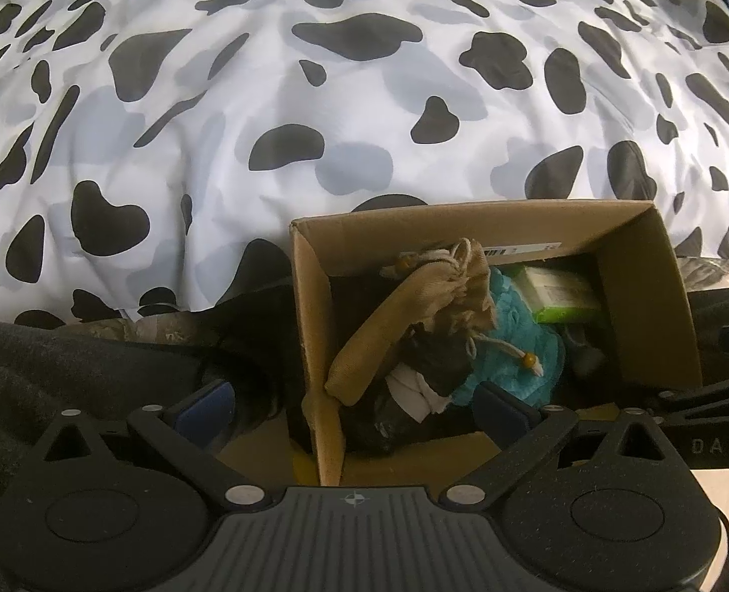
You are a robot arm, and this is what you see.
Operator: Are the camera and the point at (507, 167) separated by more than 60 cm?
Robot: nope
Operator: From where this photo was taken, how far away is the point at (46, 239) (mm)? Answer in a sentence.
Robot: Seen from the camera, the point at (46, 239) lies at a depth of 218 mm.
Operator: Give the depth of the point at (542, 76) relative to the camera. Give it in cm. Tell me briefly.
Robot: The point at (542, 76) is at a depth of 25.1 cm.
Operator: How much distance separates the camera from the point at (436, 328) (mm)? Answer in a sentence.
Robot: The distance between the lens and the point at (436, 328) is 249 mm.
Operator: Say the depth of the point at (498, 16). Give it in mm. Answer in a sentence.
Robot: The point at (498, 16) has a depth from the camera of 270 mm.
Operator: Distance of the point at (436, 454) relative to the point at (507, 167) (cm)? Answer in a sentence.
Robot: The vector from the point at (507, 167) to the point at (436, 454) has a length of 20.5 cm.
